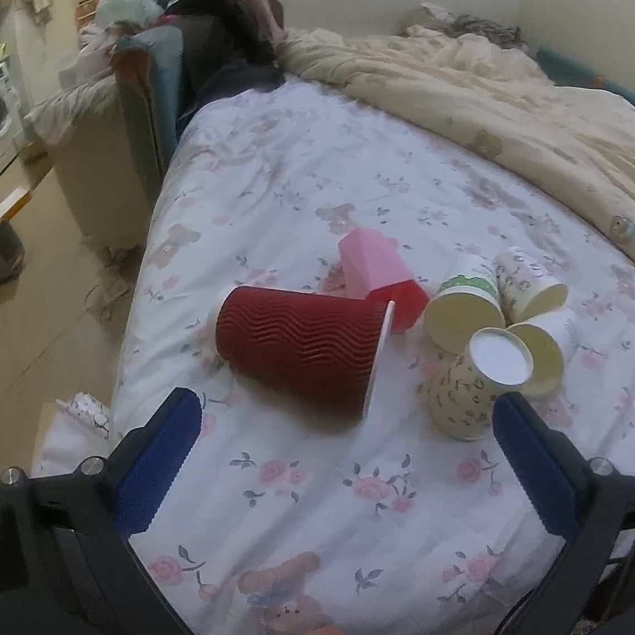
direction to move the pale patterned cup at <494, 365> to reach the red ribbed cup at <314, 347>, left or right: left
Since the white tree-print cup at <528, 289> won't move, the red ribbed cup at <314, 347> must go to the right in the image to meet it.
